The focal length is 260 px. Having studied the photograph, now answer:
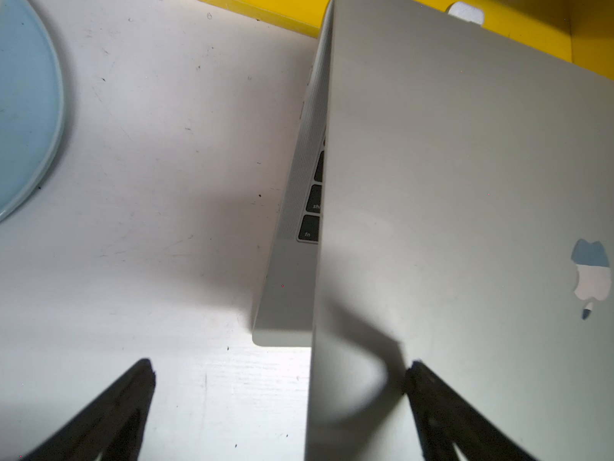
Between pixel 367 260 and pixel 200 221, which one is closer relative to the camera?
pixel 367 260

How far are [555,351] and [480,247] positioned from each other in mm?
55

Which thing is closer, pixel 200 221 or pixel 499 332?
pixel 499 332

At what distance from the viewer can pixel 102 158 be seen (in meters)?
0.181

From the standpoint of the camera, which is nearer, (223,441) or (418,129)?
(418,129)

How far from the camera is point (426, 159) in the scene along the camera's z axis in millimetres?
115

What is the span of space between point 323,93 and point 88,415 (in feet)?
0.455

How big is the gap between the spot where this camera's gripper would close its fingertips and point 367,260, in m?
0.050

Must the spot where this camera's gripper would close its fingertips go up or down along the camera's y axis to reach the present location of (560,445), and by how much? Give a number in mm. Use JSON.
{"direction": "down", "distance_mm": 33}

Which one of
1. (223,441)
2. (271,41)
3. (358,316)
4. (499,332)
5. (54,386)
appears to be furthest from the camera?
(271,41)

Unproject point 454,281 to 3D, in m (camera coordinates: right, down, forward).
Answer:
(0.059, 0.019, 0.112)

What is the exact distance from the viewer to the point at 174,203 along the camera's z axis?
19.7 centimetres

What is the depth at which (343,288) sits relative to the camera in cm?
9.4

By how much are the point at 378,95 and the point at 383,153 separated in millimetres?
24

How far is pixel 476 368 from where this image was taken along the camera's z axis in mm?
109

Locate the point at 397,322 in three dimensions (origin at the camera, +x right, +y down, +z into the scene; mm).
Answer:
(33, 31, 99)

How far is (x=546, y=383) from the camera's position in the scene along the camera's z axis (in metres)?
0.121

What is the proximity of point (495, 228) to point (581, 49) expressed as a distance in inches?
16.70

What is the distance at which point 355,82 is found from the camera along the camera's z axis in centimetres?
10.8

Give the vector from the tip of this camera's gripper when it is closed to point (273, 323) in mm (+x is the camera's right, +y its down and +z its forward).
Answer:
(-17, 17, 100)

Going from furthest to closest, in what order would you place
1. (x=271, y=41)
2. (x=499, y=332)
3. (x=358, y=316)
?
(x=271, y=41) → (x=499, y=332) → (x=358, y=316)

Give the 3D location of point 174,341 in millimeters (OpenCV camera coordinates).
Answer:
(-102, 79, 191)

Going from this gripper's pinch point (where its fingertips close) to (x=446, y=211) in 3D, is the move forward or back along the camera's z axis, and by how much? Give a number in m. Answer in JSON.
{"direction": "forward", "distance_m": 0.019}

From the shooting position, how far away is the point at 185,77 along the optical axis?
207mm

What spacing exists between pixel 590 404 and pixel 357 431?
0.113m

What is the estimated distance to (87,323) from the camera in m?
0.171

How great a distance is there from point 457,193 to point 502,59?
0.260 ft
